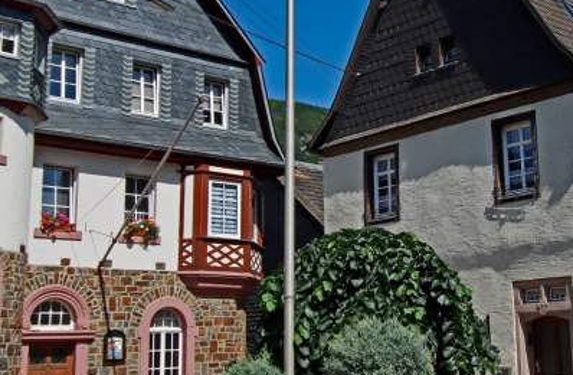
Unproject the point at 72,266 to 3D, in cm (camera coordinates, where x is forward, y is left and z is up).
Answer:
(2195, 474, -175)

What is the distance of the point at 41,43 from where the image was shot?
21.8m

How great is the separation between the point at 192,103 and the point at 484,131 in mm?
8870

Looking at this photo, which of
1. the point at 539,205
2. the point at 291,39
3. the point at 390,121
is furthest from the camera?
the point at 390,121

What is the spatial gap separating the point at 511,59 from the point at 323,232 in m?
8.51

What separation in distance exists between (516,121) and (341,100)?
5553mm

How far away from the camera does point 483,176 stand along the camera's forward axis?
19.5 m

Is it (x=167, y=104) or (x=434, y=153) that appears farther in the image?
(x=167, y=104)

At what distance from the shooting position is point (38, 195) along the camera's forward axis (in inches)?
861

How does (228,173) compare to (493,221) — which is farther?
(228,173)

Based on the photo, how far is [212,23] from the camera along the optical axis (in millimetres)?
26860

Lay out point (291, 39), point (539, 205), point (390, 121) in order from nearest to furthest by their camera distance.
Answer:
point (291, 39), point (539, 205), point (390, 121)

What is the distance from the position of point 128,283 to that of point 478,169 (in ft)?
28.3

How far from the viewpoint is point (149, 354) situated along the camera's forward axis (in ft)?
74.9

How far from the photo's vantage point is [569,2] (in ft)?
68.3

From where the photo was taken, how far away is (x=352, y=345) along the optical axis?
43.9 ft

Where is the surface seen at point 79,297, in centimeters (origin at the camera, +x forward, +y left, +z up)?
(2187, 456, -244)

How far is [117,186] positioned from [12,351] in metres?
4.85

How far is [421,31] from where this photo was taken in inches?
846

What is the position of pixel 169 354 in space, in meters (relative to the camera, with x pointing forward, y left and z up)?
(23.33, 2.78, -3.97)

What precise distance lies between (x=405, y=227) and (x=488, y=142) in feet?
9.68

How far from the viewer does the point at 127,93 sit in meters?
24.1

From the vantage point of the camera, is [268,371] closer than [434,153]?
Yes
